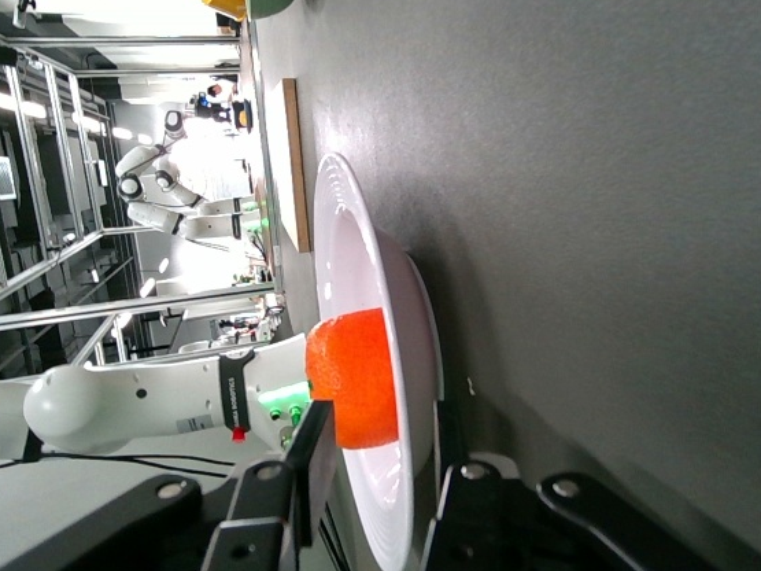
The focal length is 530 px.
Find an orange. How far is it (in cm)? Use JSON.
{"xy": [348, 347], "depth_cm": 22.7}
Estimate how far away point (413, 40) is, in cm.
24.1
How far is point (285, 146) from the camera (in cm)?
76.9
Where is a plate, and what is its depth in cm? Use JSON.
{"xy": [351, 269], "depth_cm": 34.4}
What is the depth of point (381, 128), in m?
0.310
